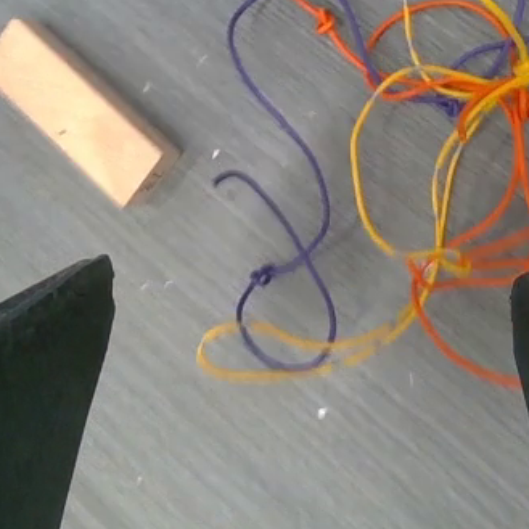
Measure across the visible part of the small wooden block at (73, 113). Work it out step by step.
Real size ≈ 2.8 cm
Opposite edges: (49, 139), (103, 82)
Apparent size = √((103 - 49)² + (139 - 82)²) = 79 px
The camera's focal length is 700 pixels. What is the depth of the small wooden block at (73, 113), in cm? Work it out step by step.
Depth = focal length × real size / apparent size = 700 × 2.8 / 79 = 24.8 cm
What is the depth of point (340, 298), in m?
0.23
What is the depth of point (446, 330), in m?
0.22
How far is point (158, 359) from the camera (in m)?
0.25
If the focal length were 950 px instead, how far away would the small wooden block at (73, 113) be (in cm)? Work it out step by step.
Depth = focal length × real size / apparent size = 950 × 2.8 / 79 = 33.7 cm
